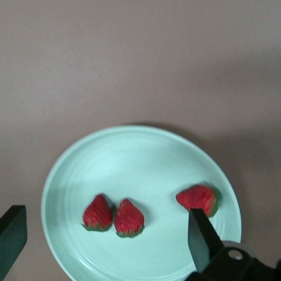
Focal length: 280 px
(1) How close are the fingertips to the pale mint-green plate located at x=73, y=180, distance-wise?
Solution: roughly 5.7 inches
